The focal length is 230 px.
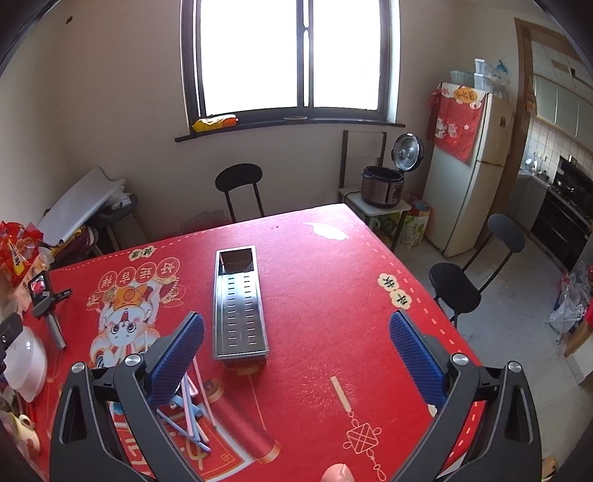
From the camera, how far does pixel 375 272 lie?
1.766ft

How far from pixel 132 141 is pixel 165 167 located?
0.279 meters

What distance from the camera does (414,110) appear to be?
1.378 meters

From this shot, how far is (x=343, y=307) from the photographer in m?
0.465

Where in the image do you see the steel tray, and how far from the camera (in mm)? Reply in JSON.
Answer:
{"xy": [238, 302], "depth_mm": 477}

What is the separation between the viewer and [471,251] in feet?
5.577

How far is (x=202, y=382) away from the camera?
33.1 centimetres

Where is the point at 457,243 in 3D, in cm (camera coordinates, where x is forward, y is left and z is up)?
(155.8, -136.5, 3.1)

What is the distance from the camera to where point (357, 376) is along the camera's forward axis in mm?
342

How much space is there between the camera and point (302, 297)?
0.490 metres

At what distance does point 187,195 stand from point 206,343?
1122 millimetres

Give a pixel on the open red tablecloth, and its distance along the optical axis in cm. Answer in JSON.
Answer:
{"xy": [333, 296], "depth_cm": 48.8}

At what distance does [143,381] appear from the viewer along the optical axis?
6.0cm

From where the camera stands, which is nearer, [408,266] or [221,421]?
[221,421]

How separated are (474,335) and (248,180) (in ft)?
5.603

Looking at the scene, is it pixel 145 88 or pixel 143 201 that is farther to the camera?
pixel 143 201

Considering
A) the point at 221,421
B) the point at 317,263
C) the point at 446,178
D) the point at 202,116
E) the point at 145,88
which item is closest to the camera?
the point at 221,421

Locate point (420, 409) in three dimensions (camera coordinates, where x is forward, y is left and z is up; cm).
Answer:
(27.3, -21.7, -28.1)

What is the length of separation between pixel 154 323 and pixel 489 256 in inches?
100.30
